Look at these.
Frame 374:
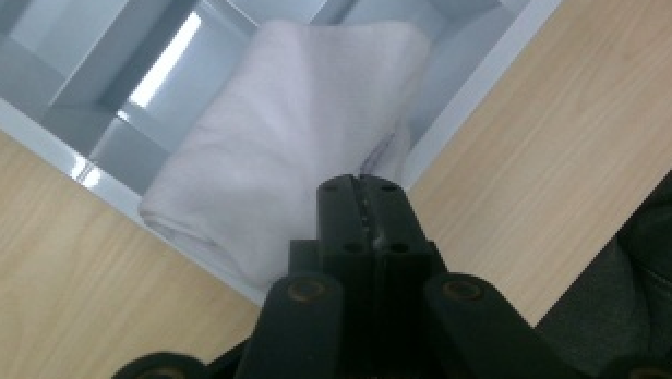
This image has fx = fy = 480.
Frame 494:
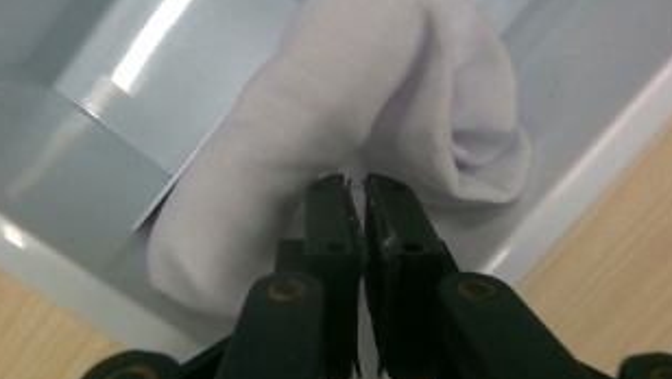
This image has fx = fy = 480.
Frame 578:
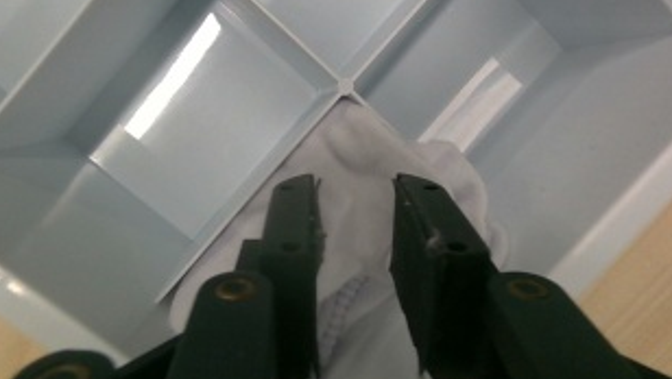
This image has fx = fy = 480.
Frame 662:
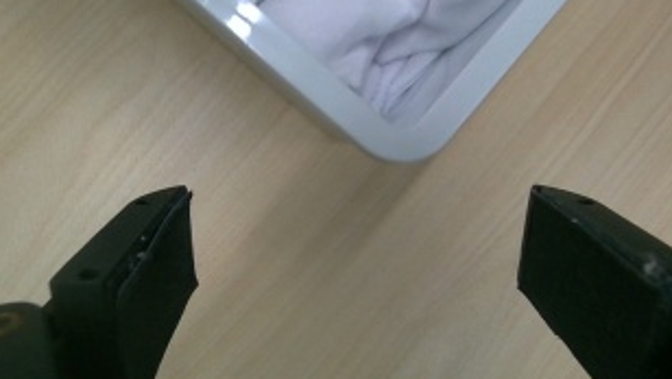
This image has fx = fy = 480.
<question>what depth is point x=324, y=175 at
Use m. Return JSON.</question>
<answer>{"result_m": 0.202}</answer>
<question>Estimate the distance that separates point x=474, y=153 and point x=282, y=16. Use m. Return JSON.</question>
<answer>{"result_m": 0.102}</answer>
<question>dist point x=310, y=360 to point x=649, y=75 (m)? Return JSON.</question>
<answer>{"result_m": 0.205}</answer>
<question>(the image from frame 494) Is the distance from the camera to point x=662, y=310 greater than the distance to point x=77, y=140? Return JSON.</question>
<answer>{"result": true}</answer>
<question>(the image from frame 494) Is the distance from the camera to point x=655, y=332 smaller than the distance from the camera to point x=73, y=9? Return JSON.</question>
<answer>{"result": false}</answer>
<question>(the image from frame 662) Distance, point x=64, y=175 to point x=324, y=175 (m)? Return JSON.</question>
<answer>{"result_m": 0.105}</answer>
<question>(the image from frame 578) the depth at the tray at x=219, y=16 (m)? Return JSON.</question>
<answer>{"result_m": 0.162}</answer>
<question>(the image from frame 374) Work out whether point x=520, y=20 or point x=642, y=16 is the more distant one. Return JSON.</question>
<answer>{"result": "point x=642, y=16"}</answer>
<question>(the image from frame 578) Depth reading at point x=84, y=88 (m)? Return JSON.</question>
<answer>{"result_m": 0.142}</answer>
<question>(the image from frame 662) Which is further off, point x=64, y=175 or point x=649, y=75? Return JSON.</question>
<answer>{"result": "point x=649, y=75"}</answer>
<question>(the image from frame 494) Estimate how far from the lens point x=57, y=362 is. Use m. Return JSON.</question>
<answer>{"result_m": 0.171}</answer>
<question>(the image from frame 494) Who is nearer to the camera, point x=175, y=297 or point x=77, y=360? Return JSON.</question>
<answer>{"result": "point x=175, y=297"}</answer>
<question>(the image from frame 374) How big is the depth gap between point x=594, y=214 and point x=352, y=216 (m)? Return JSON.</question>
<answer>{"result_m": 0.194}</answer>
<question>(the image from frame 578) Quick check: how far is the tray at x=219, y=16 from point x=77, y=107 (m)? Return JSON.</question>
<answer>{"result_m": 0.057}</answer>
